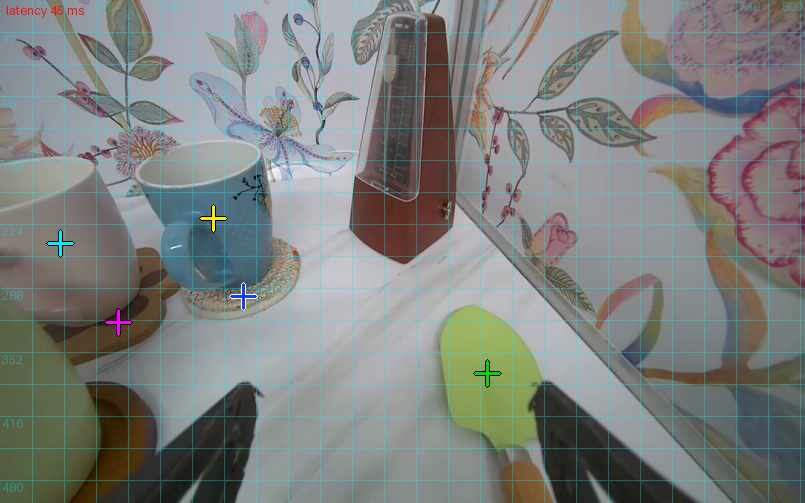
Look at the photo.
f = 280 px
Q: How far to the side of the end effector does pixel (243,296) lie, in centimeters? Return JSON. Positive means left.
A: {"left_cm": 12.8}
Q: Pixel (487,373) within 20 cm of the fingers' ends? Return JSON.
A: {"answer": true}
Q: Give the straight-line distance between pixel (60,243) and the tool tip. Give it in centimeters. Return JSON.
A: {"answer_cm": 22.8}
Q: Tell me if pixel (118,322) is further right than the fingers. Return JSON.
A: {"answer": false}
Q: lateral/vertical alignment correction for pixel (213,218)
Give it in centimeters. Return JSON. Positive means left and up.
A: {"left_cm": 12.2, "up_cm": 1.0}
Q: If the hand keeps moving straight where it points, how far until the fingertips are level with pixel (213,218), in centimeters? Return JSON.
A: {"answer_cm": 12.1}
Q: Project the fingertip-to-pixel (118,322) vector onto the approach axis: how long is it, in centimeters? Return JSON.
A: {"answer_cm": 11.2}
